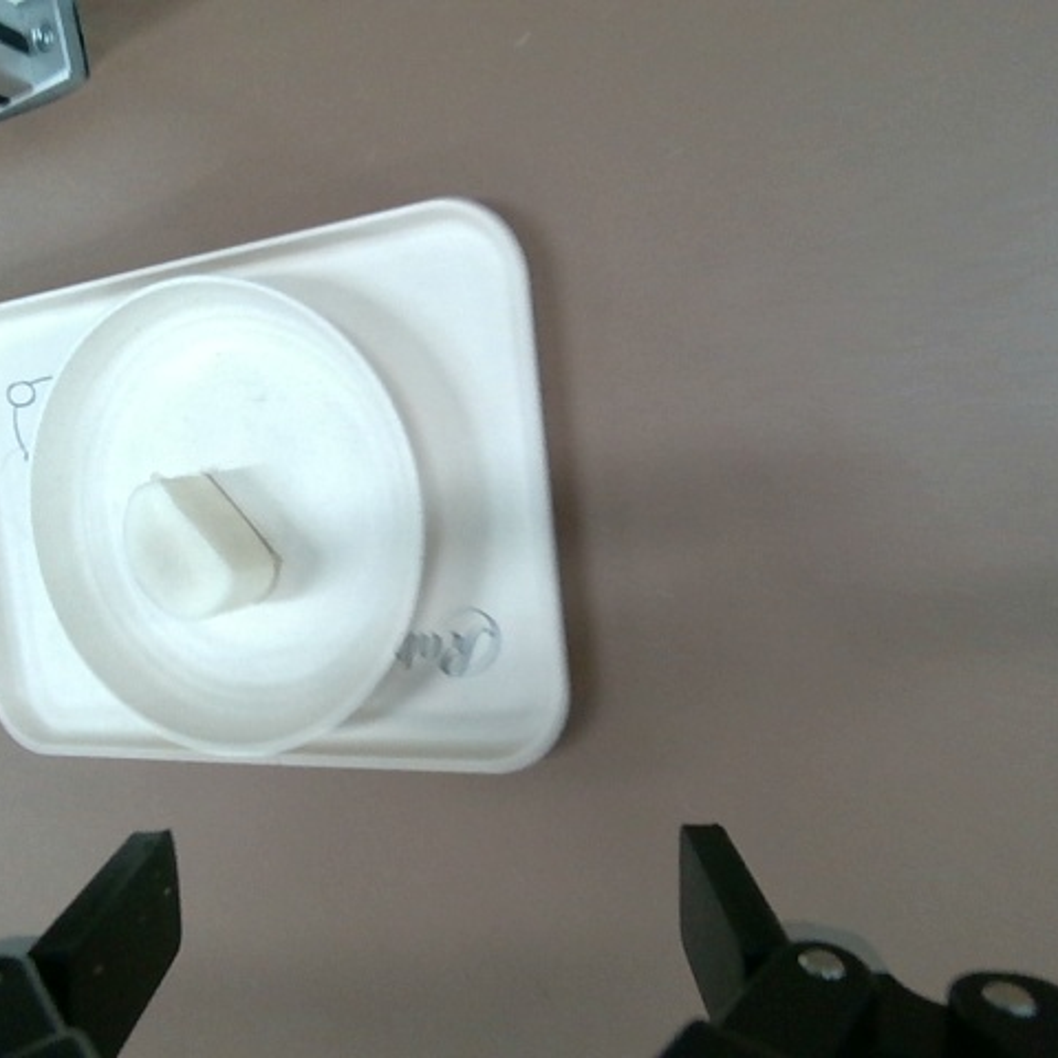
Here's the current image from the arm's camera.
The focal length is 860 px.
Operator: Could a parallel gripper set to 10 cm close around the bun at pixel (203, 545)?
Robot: yep
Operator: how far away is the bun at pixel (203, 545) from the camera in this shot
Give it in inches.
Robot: 13 in
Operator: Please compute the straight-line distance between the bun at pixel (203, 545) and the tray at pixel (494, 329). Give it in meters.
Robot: 0.14 m
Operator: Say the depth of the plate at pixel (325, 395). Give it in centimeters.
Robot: 35 cm
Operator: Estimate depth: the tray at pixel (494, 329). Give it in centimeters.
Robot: 32 cm
